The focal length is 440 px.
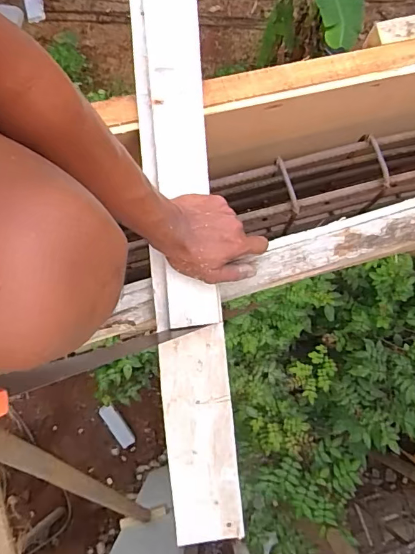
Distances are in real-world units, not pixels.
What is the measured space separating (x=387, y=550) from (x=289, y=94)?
7.238 feet

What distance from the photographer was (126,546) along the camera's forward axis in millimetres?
2049

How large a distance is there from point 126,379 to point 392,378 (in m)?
1.20

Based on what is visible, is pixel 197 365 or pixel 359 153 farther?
pixel 359 153

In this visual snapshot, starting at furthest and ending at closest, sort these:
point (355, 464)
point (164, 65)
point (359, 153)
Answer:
point (355, 464) > point (359, 153) > point (164, 65)

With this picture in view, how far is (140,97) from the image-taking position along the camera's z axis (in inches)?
21.78

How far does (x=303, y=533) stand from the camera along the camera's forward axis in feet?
6.54

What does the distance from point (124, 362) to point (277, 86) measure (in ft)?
5.72

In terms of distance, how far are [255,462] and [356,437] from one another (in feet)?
1.51

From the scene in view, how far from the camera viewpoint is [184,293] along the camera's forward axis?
55.9 centimetres

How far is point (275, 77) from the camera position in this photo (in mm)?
572

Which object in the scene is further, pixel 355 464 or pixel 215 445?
pixel 355 464

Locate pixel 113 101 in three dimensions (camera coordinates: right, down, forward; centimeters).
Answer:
(-12.5, -23.3, 56.0)

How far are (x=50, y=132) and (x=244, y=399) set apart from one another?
1.37m

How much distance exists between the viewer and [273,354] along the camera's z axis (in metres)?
1.80

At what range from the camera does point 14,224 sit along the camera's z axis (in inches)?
8.50

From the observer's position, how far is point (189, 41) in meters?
0.53

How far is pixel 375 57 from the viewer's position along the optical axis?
579 mm

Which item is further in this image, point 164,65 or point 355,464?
point 355,464

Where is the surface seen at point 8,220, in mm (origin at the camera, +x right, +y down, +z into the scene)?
(-98, -28, 215)

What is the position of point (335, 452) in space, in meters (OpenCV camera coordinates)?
(0.516, 0.692, 1.821)

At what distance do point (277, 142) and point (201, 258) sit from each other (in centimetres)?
30.7

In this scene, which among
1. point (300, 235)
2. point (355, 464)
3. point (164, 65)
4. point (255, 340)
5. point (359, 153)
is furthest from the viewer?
point (355, 464)
